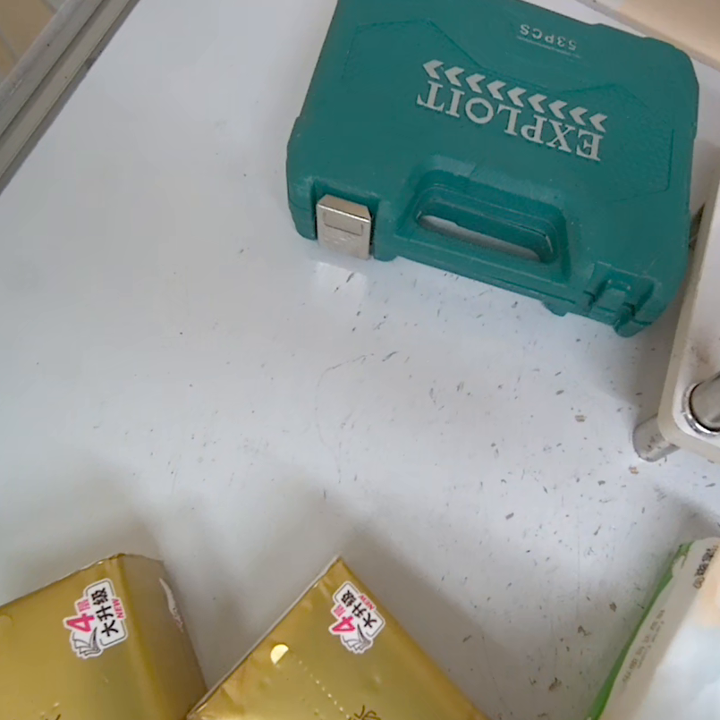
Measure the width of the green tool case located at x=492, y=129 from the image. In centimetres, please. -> 23.6 centimetres
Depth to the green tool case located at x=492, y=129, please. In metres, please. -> 0.362 metres
